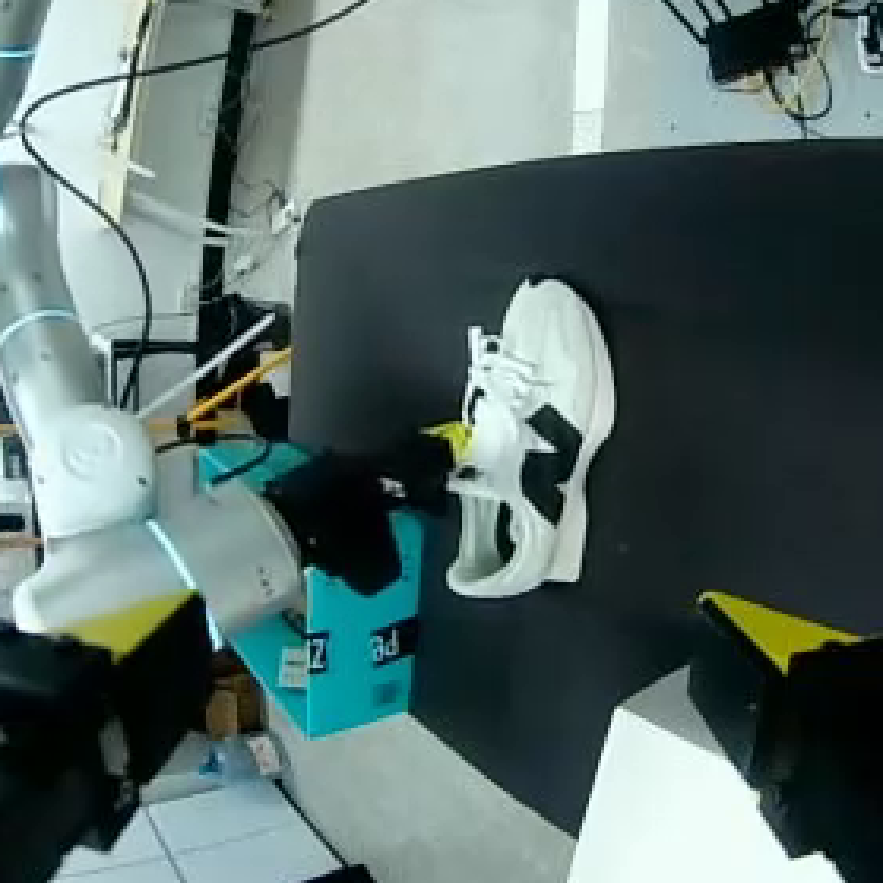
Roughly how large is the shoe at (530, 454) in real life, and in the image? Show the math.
Physical size ≈ 28.0 cm
Opposite edges: (512, 596), (554, 282)
Apparent size = sqrt((554 - 512)^2 + (596 - 282)^2) = 317 px
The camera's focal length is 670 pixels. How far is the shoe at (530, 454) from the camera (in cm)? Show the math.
Distance from the camera = focal length * physical size / apparent size = 670 * 28.0 / 317 = 59.2 cm
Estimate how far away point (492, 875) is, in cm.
180.4
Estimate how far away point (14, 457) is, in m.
2.684
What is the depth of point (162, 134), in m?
3.284
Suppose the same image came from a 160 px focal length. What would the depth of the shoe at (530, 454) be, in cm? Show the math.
Distance from the camera = focal length * physical size / apparent size = 160 * 28.0 / 317 = 14.1 cm
